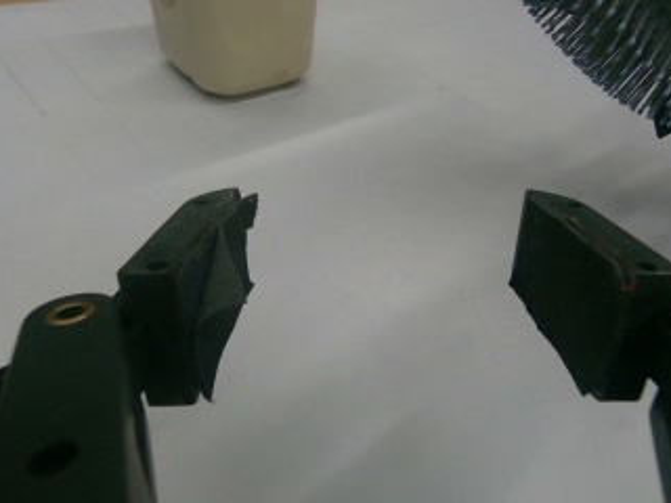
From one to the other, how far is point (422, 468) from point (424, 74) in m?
0.292

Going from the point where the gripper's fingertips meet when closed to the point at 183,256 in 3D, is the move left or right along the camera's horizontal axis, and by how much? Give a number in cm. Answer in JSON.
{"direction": "left", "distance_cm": 3.7}

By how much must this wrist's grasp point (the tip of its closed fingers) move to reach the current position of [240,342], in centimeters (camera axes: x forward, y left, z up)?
(6.3, 4.5, -3.8)

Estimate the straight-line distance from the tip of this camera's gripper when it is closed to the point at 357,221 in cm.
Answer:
11.7

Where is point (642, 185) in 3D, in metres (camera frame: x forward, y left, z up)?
(0.279, -0.196, 0.042)

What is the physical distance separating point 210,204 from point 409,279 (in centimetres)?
11.8

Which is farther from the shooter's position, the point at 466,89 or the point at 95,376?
the point at 466,89

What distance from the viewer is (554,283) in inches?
3.66

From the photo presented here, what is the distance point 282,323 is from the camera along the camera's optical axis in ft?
0.585

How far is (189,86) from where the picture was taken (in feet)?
0.962

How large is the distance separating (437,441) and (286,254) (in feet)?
0.323

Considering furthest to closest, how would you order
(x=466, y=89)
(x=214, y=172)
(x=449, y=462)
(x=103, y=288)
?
(x=466, y=89) > (x=214, y=172) > (x=103, y=288) > (x=449, y=462)

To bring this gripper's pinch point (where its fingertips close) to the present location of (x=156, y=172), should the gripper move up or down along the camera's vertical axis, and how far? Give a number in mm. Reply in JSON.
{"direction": "up", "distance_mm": 35}

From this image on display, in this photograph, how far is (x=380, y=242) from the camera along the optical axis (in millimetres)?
216

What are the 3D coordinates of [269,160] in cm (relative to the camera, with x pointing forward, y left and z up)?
(24.9, 3.5, 4.9)

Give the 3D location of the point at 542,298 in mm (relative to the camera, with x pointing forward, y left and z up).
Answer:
(98, -46, -10)

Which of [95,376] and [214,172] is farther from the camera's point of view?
[214,172]

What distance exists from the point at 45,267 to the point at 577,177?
28.5cm

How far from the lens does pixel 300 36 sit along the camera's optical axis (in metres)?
0.279

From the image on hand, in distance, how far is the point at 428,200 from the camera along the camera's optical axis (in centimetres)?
24.1

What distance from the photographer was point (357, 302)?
0.189 meters

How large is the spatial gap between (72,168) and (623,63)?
244 millimetres

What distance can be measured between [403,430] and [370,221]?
10.4 cm

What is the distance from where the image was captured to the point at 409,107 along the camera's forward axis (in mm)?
308

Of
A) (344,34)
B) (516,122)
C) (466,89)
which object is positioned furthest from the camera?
(344,34)

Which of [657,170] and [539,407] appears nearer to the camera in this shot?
[539,407]

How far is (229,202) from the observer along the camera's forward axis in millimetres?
104
